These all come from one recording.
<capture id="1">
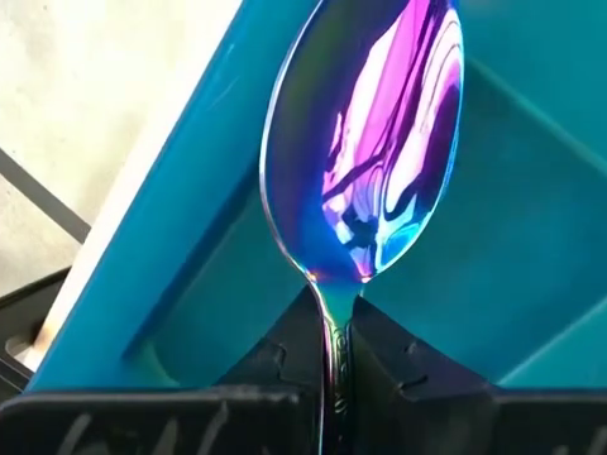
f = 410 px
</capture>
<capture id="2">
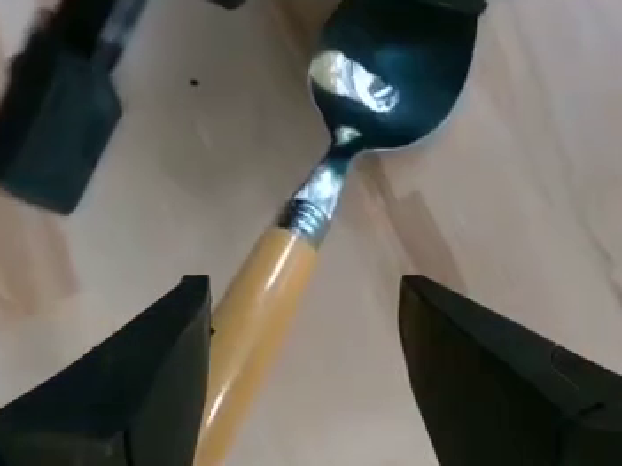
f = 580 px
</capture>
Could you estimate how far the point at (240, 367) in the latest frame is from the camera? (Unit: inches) 4.9 inches
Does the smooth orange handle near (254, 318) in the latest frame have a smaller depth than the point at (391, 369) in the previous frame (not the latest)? no
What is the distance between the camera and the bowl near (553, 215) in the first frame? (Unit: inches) 4.9 inches
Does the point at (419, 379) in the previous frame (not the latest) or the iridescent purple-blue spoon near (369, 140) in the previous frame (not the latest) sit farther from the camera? the iridescent purple-blue spoon near (369, 140) in the previous frame (not the latest)
